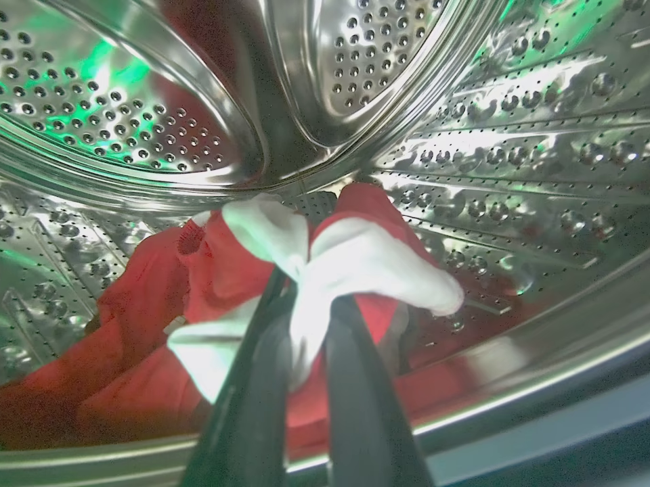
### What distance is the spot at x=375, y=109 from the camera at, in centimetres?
36.3cm.

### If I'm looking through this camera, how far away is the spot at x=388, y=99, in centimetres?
About 35.7cm.

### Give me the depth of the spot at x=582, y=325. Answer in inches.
The depth is 5.2in.

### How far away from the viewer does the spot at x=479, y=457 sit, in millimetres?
It's roughly 127mm from the lens.

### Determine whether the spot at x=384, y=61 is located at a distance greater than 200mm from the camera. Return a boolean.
True

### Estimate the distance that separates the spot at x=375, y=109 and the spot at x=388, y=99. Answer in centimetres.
1.6cm or so.

